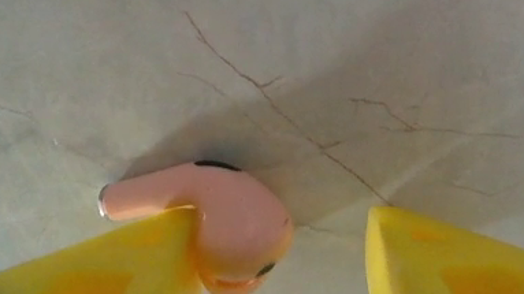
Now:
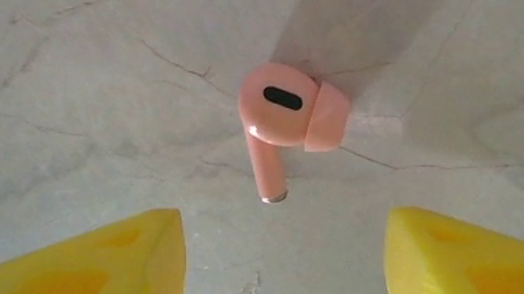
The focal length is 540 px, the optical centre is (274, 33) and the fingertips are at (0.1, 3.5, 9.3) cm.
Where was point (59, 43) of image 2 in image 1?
out of view
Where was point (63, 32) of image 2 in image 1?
out of view
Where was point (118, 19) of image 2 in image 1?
out of view
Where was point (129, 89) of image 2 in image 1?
[132, 72]
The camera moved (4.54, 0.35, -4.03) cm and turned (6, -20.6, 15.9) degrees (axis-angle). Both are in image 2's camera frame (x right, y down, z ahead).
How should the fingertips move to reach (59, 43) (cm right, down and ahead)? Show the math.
Same point in image 1: out of view, so can't triangulate
Depth by eye ≈ 12.6 cm
Right of the camera = (x − centre x) × depth ÷ focal length = (59 − 274) × 12.6 ÷ 540 = -5.0 cm
Down from the camera = (y − centre y) × depth ÷ focal length = (43 − 33) × 12.6 ÷ 540 = 0.2 cm
Offset = (right, down, depth) − fingertips = (-5.0, 0.2, 12.6) − (0.1, 3.5, 9.3) = (-5.1, -3.3, 3.3) cm
If I closed now, would that point be between the fingertips? no
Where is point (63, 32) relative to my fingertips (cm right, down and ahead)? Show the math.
Same point in image 1: out of view, so can't triangulate
Depth by eye ≈ 12.4 cm
Right of the camera = (x − centre x) × depth ÷ focal length = (63 − 274) × 12.4 ÷ 540 = -4.8 cm
Down from the camera = (y − centre y) × depth ÷ focal length = (32 − 33) × 12.4 ÷ 540 = 0.0 cm
Offset = (right, down, depth) − fingertips = (-4.8, 0.0, 12.4) − (0.1, 3.5, 9.3) = (-4.9, -3.5, 3.1) cm
If I closed now, would that point be between the fingertips? no
